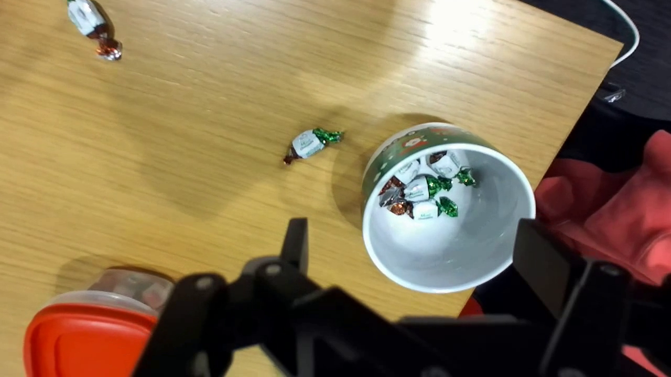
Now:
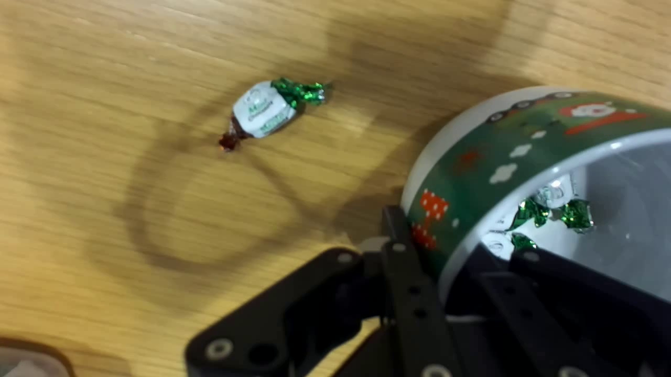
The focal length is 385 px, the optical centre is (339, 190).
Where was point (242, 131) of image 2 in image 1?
[296, 154]
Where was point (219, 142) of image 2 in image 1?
[283, 160]
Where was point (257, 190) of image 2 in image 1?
[300, 186]
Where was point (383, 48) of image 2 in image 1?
[371, 115]
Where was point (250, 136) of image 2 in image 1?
[300, 157]
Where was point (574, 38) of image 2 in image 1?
[472, 113]
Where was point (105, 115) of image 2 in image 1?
[224, 143]
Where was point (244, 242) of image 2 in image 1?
[289, 217]
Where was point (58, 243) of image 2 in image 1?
[187, 211]
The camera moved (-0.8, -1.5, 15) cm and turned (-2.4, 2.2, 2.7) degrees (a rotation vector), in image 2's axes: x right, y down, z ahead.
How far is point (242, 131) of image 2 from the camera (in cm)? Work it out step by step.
Same point in image 1: (296, 154)
Lens distortion: small
Corrected for the turn = (296, 154) rotated by (2.4, -2.2, -2.7) degrees = (279, 140)
Parallax in x = 279 - 242 = 37 px
Pixels from centre = 279 - 339 = -60 px
Depth = (focal length * move right - pixels from centre * move ahead) / parallax = (385 * (-0.8) - (-60) * 15) / 37 = (-308 - (-900)) / 37 = 592 / 37 = 16.0 cm
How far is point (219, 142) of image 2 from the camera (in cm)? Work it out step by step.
Same point in image 1: (283, 160)
Lens distortion: small
Corrected for the turn = (283, 160) rotated by (2.4, -2.2, -2.7) degrees = (266, 147)
Parallax in x = 266 - 219 = 47 px
Pixels from centre = 266 - 339 = -73 px
Depth = (focal length * move right - pixels from centre * move ahead) / parallax = (385 * (-0.8) - (-73) * 15) / 47 = (-308 - (-1095)) / 47 = 787 / 47 = 16.7 cm
